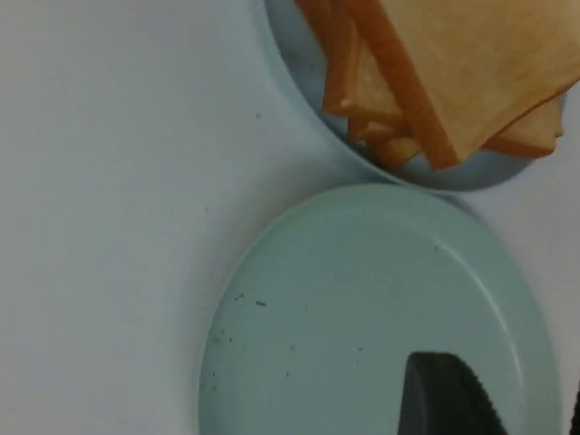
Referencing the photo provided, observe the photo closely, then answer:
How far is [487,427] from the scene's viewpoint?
9.6cm

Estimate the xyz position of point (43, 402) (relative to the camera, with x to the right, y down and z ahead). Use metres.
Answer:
(-0.088, 0.067, 0.263)

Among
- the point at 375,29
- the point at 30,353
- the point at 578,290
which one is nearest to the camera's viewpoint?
the point at 30,353

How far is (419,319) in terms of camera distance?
0.356 metres

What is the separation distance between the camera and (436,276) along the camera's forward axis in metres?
0.365

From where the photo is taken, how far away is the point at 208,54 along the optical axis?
32.9cm

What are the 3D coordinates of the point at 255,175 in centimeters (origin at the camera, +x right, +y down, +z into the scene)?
(-1.5, -1.8, 32.9)

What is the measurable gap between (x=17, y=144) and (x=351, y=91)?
131mm

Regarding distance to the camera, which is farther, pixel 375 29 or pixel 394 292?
pixel 394 292

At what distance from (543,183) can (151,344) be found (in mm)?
245

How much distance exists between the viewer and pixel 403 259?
357 millimetres

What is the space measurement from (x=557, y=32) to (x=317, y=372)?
0.599 feet

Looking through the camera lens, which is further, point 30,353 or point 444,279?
point 444,279

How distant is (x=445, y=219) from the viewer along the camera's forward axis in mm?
360

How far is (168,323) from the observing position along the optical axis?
294 mm

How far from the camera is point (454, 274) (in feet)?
1.216

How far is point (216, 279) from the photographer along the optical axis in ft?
1.015

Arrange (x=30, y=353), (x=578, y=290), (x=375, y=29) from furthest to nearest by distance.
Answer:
(x=578, y=290)
(x=375, y=29)
(x=30, y=353)

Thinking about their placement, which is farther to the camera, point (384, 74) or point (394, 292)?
point (394, 292)

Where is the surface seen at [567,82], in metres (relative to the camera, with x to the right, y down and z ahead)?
(0.120, -0.059, 0.339)

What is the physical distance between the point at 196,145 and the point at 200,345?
84 millimetres

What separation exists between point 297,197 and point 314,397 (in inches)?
3.45

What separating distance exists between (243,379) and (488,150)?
0.572 ft
